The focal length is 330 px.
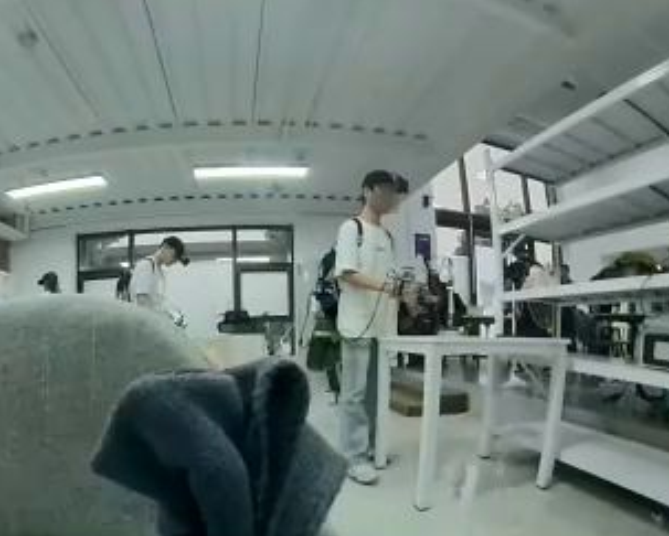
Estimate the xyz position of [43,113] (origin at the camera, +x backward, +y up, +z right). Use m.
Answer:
(-2.388, 1.641, -2.493)

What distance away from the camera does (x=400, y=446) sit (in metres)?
2.16

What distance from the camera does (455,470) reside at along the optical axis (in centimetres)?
172.2

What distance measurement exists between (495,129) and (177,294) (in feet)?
14.84

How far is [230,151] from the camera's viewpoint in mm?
3846

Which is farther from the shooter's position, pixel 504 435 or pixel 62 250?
pixel 62 250

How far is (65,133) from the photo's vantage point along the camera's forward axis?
2765 millimetres

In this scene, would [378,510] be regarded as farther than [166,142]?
No

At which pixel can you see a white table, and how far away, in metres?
(466, 345), 1.410 metres

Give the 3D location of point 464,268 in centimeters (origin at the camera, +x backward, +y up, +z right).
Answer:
(-639.6, 6.4, 241.2)

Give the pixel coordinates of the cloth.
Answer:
[226,481]

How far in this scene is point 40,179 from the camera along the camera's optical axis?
3.33 metres

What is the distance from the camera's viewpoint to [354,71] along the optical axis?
2825 millimetres

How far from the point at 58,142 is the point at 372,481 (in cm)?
418.6

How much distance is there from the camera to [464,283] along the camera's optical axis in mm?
6362

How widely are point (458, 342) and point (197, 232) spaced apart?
4339 mm

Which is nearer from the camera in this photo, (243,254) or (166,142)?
(166,142)

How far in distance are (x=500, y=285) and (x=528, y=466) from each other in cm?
111.7

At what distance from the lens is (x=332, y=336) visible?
2256 mm
